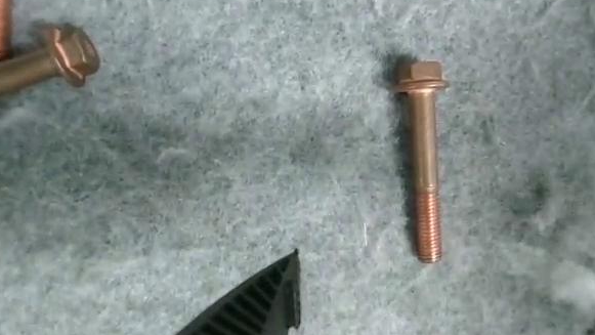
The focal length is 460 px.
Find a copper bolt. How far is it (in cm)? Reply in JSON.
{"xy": [423, 159], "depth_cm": 17.4}
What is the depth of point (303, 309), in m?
0.177
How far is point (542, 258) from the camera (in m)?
0.190
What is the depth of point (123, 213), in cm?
16.6
